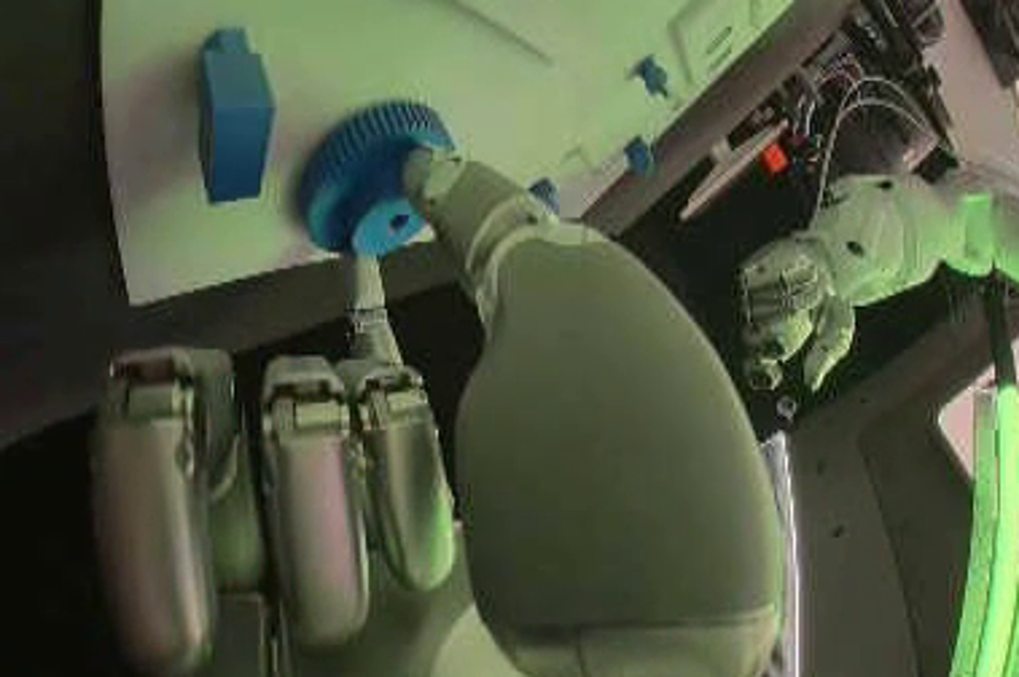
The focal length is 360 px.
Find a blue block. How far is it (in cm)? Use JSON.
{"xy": [235, 116], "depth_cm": 5.4}
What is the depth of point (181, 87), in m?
0.062
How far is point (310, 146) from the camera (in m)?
0.105
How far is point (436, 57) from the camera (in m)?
0.104
